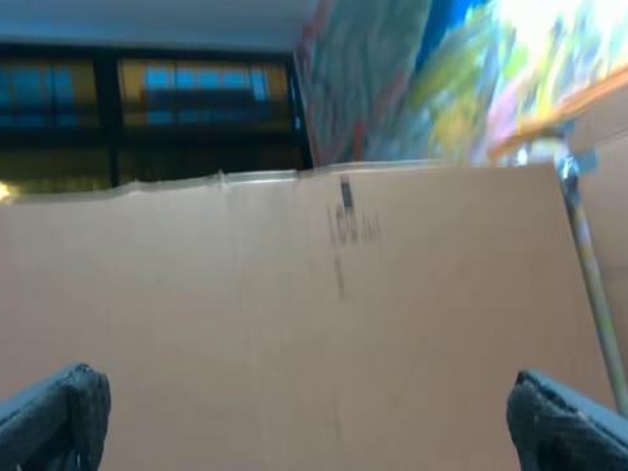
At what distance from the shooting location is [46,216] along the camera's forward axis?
26.32 inches

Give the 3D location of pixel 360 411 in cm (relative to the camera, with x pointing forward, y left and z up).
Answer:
(77.9, -8.5, -32.3)

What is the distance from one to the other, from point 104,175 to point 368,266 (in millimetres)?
2026

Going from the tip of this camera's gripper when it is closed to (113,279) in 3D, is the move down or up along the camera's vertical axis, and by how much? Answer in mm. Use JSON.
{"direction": "down", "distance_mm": 38}

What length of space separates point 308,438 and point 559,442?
73.4 cm

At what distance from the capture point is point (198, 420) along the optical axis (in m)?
0.686

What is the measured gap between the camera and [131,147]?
242.6 cm

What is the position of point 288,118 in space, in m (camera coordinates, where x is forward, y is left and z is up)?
(2.763, 0.167, 0.759)

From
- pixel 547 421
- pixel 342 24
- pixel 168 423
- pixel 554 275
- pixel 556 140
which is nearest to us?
pixel 547 421

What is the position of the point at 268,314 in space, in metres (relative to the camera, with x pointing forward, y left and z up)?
(0.756, 0.081, -0.141)

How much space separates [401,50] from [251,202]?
118.2 cm

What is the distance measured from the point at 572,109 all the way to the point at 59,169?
2.370 m

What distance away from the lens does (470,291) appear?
910 mm

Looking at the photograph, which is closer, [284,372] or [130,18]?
[284,372]

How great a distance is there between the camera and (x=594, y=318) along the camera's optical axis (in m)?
1.020

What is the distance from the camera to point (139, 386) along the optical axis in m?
0.666

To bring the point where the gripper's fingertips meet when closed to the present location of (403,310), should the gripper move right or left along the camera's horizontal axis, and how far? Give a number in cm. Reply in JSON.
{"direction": "right", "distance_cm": 18.0}

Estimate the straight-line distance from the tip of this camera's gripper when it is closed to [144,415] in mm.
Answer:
673

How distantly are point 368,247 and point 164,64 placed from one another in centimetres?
224.3

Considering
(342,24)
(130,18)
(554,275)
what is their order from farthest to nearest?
(130,18) > (342,24) > (554,275)

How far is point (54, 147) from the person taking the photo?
2285mm

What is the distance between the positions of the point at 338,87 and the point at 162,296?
1.751m

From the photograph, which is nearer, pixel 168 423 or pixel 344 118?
pixel 168 423

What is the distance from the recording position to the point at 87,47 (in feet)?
7.902

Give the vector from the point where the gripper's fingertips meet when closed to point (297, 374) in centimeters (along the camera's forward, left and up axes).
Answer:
(65.8, 2.6, -21.4)

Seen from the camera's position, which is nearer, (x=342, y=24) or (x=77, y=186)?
(x=342, y=24)

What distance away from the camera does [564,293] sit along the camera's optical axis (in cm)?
99.8
